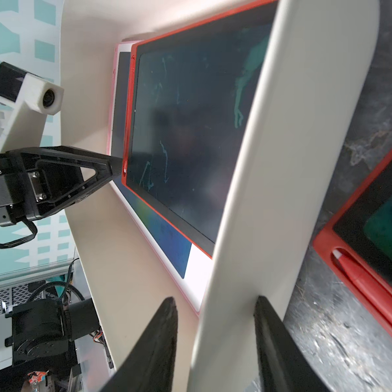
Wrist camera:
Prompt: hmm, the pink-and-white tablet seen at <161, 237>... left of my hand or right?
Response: The answer is left.

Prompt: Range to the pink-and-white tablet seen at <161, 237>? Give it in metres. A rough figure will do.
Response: Roughly 0.23 m.

